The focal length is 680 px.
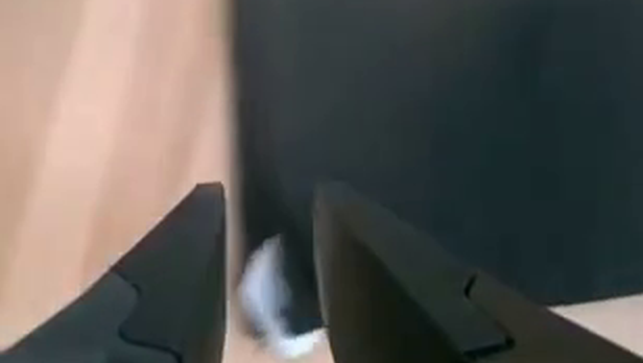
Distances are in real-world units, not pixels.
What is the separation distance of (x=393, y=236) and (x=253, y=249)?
13.3 cm

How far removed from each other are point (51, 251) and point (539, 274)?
173 millimetres

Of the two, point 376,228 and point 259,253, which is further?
point 259,253

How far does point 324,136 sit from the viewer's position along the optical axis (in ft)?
0.753

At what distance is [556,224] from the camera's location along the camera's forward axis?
273 mm

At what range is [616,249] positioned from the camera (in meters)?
0.285

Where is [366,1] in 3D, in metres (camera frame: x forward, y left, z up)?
(0.239, -0.015, 0.063)

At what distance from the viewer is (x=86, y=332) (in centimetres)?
6.1

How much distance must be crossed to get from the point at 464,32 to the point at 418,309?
0.667 feet

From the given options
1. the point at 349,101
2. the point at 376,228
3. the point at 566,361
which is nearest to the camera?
the point at 566,361

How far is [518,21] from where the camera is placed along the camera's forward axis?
269 millimetres

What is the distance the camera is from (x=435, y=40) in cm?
25.1

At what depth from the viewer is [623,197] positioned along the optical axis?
28.8 cm

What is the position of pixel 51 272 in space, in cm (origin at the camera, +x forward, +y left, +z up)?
(19.2, 7.9, -2.7)

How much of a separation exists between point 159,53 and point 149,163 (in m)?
0.035

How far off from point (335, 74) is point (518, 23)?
8.2 centimetres

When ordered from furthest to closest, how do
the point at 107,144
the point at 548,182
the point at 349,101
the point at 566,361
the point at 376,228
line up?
the point at 548,182, the point at 349,101, the point at 107,144, the point at 376,228, the point at 566,361

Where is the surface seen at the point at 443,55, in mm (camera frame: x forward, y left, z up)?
(253, -43, 46)

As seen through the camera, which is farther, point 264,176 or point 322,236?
point 264,176

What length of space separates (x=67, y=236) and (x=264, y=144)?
0.068 meters

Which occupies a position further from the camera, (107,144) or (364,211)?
(107,144)

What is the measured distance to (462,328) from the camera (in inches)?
2.66

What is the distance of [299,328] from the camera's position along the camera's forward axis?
216 millimetres
